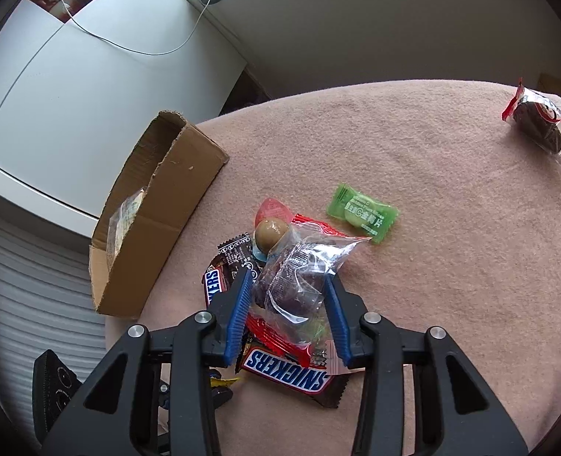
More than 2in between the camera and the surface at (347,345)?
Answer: yes
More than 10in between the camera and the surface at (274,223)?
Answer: no
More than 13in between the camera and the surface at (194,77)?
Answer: yes
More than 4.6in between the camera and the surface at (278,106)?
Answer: yes
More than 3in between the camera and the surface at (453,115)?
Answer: yes
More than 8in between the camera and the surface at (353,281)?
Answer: no
